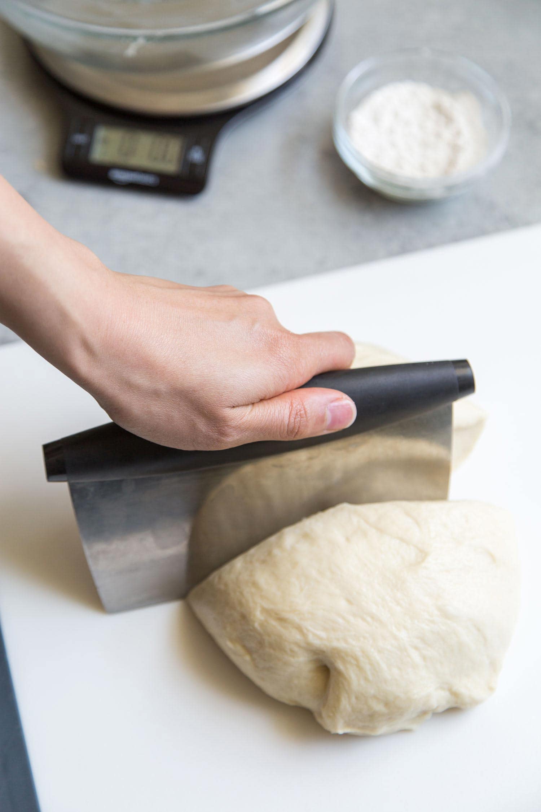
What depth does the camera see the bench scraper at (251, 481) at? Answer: 0.400 metres
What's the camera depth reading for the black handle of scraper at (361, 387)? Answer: 0.381 metres
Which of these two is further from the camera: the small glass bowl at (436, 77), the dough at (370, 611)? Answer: The small glass bowl
